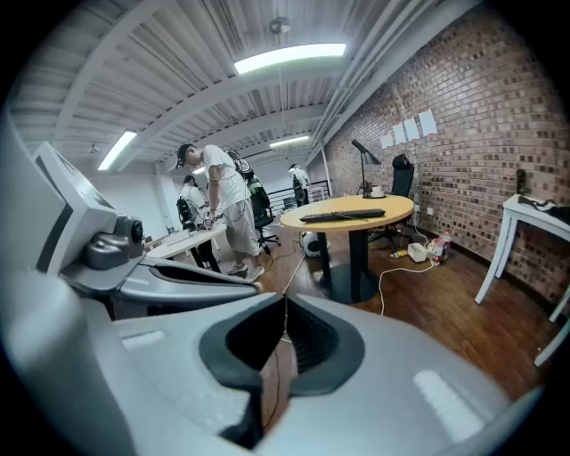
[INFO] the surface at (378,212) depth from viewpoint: 57 cm.
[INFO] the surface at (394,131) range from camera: 154 cm.
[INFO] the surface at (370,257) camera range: 146 cm.
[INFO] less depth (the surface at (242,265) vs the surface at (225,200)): The surface at (225,200).
